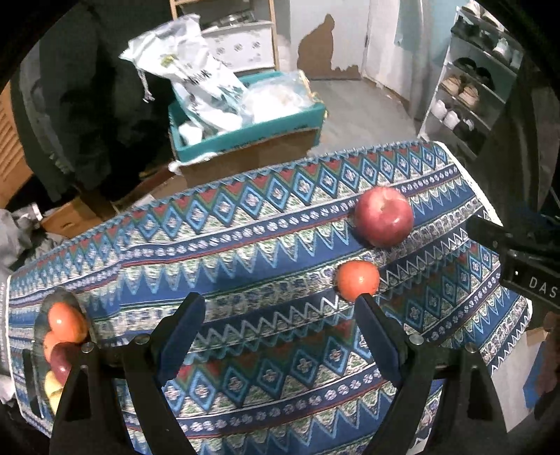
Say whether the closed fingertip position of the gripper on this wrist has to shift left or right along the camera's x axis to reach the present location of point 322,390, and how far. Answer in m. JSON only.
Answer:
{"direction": "right", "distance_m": 0.045}

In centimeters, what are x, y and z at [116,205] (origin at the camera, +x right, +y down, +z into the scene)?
(-68.6, -13.0, 71.2)

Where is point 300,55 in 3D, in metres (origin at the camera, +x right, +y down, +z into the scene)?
(0.155, -1.282, 1.120)

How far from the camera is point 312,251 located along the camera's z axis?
10.01 inches

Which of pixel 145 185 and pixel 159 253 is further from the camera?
pixel 145 185

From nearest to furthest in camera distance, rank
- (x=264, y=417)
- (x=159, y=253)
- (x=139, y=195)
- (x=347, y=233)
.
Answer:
1. (x=264, y=417)
2. (x=159, y=253)
3. (x=347, y=233)
4. (x=139, y=195)

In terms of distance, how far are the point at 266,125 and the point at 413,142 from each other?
0.30 m

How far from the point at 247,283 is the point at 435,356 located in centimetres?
20.2

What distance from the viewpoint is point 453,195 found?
275 millimetres

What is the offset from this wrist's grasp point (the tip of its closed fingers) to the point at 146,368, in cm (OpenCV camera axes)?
(-4.5, 1.1, -7.7)

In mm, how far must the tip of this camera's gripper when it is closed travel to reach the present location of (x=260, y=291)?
105

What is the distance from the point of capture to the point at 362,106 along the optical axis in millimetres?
1116

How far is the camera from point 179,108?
17.73 inches

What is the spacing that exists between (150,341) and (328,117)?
1237mm

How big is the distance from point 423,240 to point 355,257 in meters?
0.11

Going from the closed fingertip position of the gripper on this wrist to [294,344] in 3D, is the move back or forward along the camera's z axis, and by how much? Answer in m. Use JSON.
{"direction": "forward", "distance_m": 0.072}

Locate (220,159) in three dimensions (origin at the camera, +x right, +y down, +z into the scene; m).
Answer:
(-0.125, -0.164, 0.429)

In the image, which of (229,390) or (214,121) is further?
(214,121)

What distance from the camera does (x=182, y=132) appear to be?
1.503ft

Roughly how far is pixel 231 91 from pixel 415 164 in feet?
1.44

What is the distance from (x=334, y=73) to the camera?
1300 mm

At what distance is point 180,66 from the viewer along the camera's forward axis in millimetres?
304

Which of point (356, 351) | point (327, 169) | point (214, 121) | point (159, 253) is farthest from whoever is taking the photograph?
point (214, 121)

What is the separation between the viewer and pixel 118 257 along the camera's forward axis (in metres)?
0.24

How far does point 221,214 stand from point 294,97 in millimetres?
354

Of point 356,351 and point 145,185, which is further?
point 145,185

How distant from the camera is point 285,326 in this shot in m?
0.21
